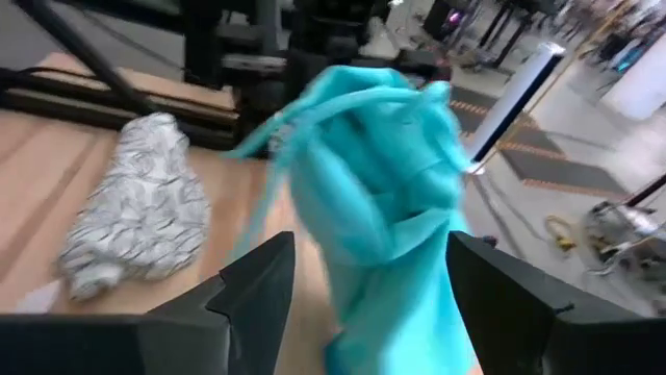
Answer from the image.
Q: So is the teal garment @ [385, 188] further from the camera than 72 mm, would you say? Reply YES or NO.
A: YES
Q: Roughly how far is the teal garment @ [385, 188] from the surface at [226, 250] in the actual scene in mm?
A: 331 mm
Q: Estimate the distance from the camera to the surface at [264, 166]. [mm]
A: 569 mm
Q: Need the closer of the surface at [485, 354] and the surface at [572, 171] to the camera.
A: the surface at [485, 354]
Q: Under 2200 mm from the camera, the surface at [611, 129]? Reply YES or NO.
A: NO
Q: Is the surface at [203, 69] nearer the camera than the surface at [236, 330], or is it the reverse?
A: the surface at [236, 330]
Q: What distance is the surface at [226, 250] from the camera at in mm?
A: 435 mm
